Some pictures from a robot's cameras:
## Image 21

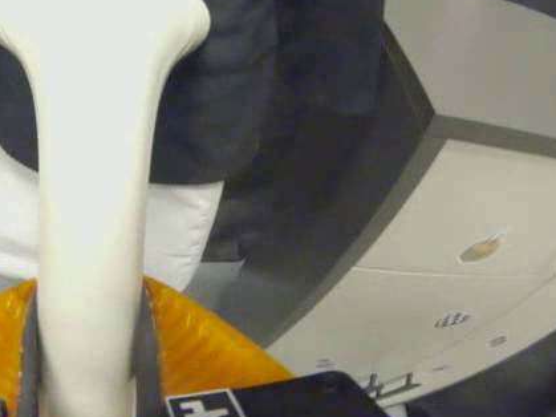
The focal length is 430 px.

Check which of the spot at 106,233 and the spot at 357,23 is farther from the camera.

spot at 357,23

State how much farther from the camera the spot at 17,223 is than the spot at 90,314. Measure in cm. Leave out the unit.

18.4

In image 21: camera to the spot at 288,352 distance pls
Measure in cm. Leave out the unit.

48.3

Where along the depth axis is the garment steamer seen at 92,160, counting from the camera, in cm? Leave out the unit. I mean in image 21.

11.7

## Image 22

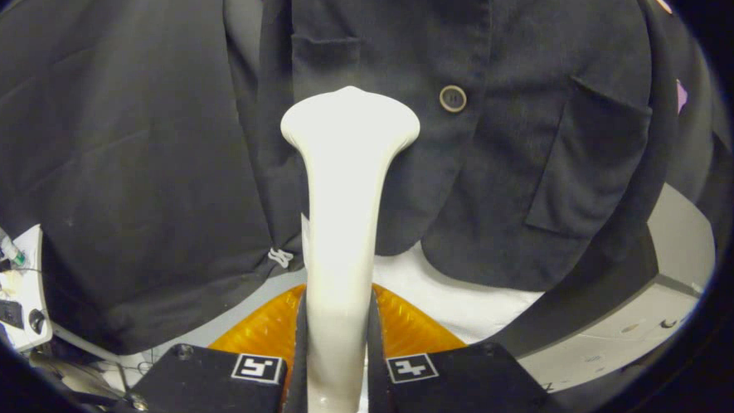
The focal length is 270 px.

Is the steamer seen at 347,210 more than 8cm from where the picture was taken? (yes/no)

Yes.

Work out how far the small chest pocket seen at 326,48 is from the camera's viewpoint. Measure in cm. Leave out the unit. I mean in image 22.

20.4

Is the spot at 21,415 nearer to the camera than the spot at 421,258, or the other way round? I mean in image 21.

spot at 21,415

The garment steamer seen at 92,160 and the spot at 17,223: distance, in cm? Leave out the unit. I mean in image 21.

23.2

